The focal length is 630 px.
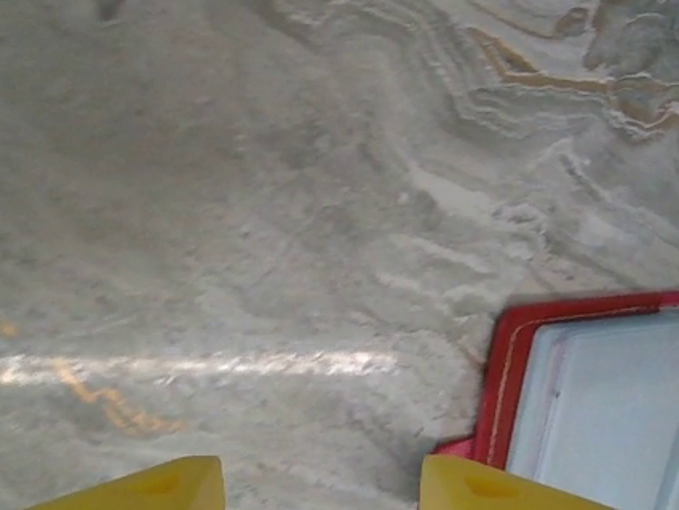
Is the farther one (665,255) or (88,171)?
(665,255)

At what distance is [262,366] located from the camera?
0.480ft

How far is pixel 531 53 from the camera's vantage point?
0.146m

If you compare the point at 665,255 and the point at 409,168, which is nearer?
the point at 409,168

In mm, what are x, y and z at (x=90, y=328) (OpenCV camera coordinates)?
(-51, 15, 127)

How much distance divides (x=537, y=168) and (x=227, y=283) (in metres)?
0.082

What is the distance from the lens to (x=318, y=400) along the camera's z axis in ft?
0.512

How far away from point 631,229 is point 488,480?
4.81 inches

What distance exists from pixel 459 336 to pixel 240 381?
0.059 m

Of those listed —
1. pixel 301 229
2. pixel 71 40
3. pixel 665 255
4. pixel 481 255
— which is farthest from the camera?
pixel 665 255

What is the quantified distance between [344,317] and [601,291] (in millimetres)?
81

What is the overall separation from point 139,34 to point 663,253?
0.514 ft

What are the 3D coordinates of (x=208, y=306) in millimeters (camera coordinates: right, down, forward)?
(-29, 11, 136)

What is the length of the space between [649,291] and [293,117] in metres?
0.126

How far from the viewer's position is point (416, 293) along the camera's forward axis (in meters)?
0.156

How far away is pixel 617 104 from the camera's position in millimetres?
161

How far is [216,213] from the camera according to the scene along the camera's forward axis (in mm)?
129

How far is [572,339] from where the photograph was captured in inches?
6.89

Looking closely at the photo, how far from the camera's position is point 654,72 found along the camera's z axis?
16.2 centimetres

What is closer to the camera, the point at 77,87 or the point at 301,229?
the point at 77,87

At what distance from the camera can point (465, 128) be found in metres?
0.146

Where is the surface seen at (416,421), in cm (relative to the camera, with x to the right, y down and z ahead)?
(2.1, 4.5, 17.1)

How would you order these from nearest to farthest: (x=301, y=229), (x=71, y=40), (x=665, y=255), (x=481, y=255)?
1. (x=71, y=40)
2. (x=301, y=229)
3. (x=481, y=255)
4. (x=665, y=255)
